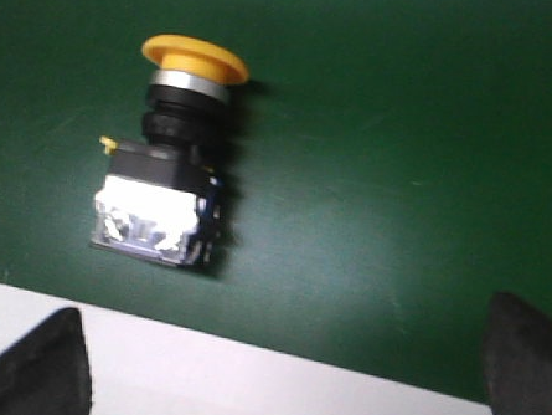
Give the depth of the point at (120, 169) relative to the camera. Report lengths in centimetres. Just the number.

21.2

Find the depth of the point at (519, 400). Report lengths in centimetres. Just the number.

10.3

Where along the depth axis is the point at (97, 1), counting from the camera? Report lengths in centimetres. Just the number.

25.7

How far is the point at (204, 85) to the point at (120, 169)? Report lengths in centimetres. Just the number.

4.1

